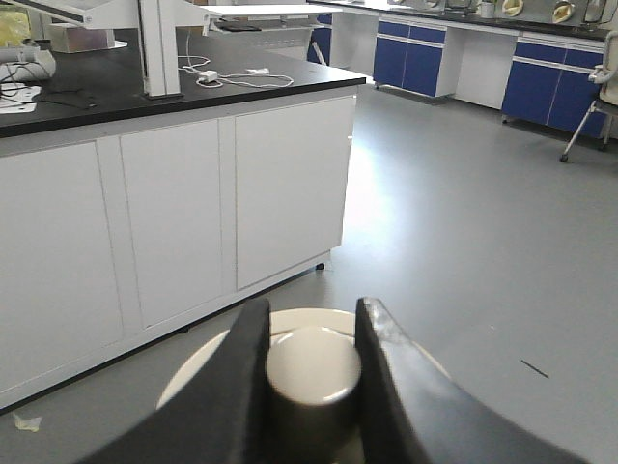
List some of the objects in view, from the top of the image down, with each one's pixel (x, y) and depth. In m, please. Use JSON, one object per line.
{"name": "cardboard box", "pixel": [67, 38], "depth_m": 1.741}
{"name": "blue cabinet", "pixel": [547, 85], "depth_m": 3.716}
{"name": "office chair", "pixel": [606, 101], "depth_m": 3.068}
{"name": "white cabinet", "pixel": [292, 162], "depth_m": 1.620}
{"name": "white cabinet", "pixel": [172, 173], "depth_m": 1.332}
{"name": "white cabinet", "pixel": [59, 298], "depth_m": 1.276}

